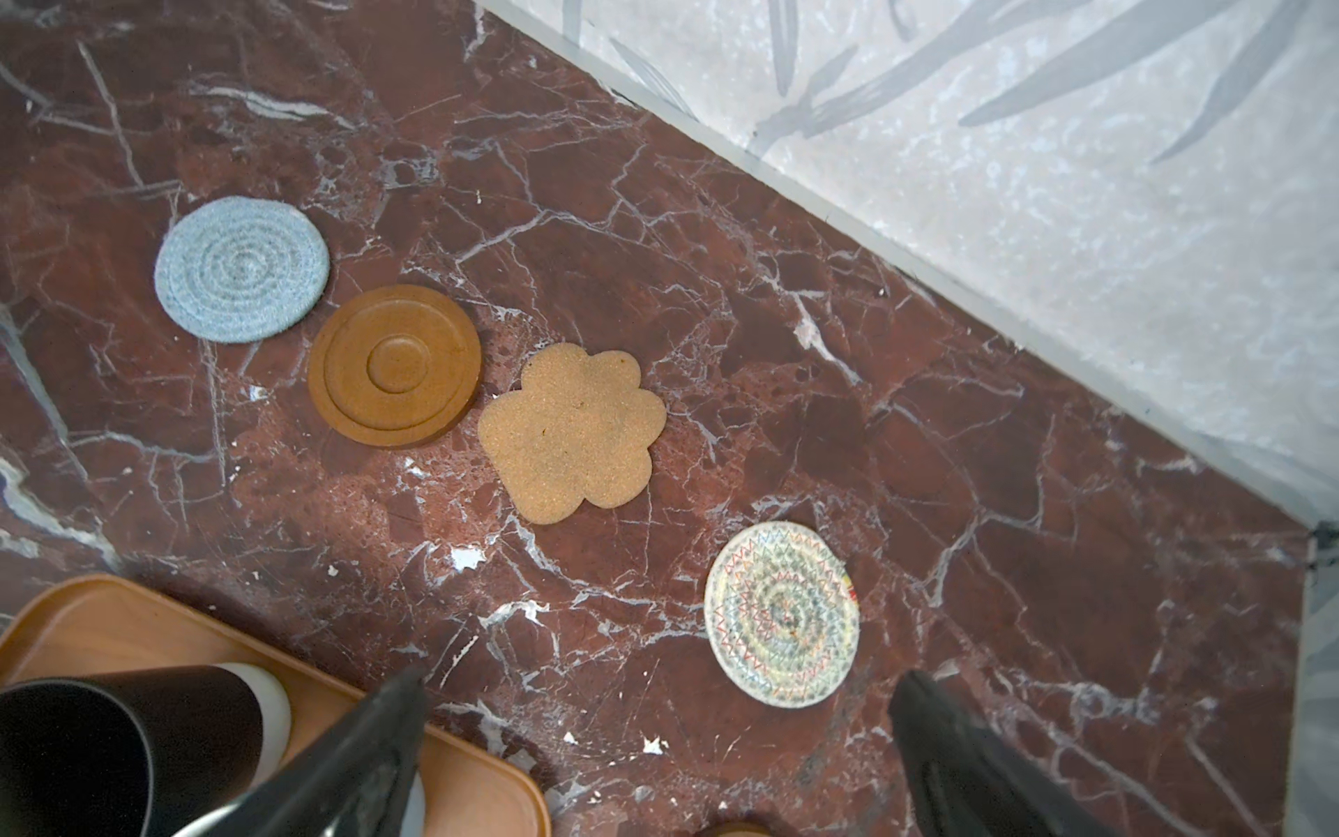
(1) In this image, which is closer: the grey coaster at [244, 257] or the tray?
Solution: tray
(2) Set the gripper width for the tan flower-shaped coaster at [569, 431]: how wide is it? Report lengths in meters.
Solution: 0.11
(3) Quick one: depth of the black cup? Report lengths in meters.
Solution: 0.23
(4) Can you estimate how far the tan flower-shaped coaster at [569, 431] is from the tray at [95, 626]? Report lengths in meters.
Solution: 0.28
